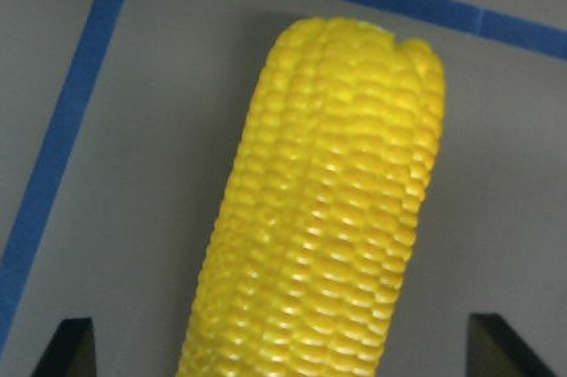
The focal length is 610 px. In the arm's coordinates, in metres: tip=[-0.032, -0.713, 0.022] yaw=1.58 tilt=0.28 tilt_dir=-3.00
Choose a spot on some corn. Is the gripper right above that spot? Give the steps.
Corn: pixel (310, 248)
Spot straight below the gripper: (274, 330)
Error right in the image ~ 0.008 m
Error up in the image ~ 0.023 m
Image right, in the arm's axes = (cos(yaw), sin(yaw)) = (cos(1.58), sin(1.58)) = (-0.009, 1.000)
Image up, in the arm's axes = (-sin(yaw), cos(yaw)) = (-1.000, -0.009)
Move = error right * image right + error up * image up = 0.008 * (-0.009, 1.000) + 0.023 * (-1.000, -0.009) = (-0.023, 0.008) m
New position = tip + move = (-0.032, -0.713) + (-0.023, 0.008) = (-0.055, -0.705) m
Length of the move = sqrt((-0.023)**2 + 0.008**2) = 0.024 m
Lined up (within 0.02 m)? 0.024 >= 0.02, so no
